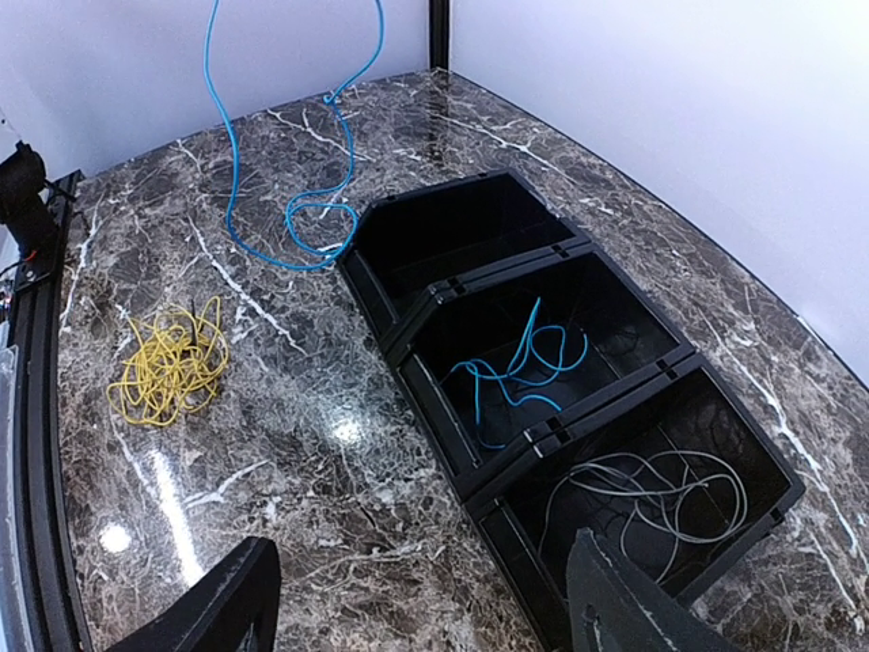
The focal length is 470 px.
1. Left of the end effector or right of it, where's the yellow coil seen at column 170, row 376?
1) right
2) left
2
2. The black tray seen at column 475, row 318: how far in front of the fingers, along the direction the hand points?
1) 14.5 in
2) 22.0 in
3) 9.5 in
3
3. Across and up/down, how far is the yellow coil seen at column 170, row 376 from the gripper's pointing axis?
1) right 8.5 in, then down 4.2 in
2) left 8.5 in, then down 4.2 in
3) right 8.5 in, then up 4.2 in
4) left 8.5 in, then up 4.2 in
2
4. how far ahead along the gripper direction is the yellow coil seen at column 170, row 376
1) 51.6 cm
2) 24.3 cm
2
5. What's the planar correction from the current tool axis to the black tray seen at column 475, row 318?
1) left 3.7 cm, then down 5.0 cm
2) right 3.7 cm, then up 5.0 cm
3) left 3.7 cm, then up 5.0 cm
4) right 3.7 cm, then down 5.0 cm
4
